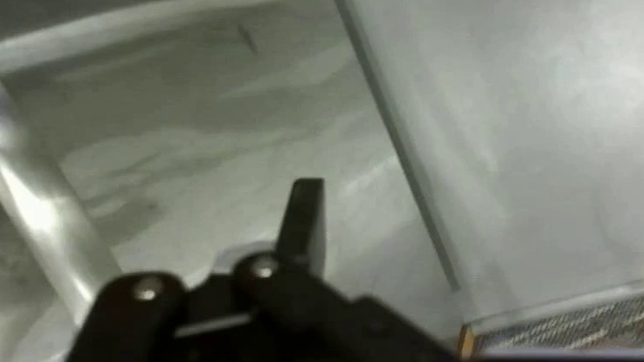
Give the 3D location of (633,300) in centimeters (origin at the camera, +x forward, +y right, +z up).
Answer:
(100.6, 50.6, -19.6)

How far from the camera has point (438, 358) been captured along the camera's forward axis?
0.087m

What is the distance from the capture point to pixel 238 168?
555 millimetres

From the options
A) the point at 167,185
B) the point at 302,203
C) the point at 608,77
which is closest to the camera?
the point at 302,203

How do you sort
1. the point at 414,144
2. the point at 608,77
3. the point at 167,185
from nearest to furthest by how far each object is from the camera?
the point at 167,185 < the point at 608,77 < the point at 414,144

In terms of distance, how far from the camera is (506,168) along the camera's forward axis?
1.016 m

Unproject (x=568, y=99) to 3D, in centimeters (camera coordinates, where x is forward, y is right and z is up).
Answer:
(94.8, 38.2, 12.6)

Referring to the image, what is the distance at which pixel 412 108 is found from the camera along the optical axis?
103.6 cm

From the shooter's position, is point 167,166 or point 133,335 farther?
point 167,166

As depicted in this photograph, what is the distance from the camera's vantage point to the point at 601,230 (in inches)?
39.15

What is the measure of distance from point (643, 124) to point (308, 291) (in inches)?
37.60

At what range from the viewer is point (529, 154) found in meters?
0.996

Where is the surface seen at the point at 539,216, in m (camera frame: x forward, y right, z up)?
(1.022, 0.358, -0.058)

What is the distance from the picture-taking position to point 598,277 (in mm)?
1021

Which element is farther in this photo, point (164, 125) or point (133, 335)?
point (164, 125)

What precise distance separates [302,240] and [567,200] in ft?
3.144

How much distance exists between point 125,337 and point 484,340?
1.048 m

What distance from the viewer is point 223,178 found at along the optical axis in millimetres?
532

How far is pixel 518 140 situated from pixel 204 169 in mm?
633

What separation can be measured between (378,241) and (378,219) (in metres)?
0.029

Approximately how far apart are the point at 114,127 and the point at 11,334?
0.156 meters

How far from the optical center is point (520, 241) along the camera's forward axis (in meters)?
1.047

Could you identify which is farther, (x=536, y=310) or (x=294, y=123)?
(x=536, y=310)
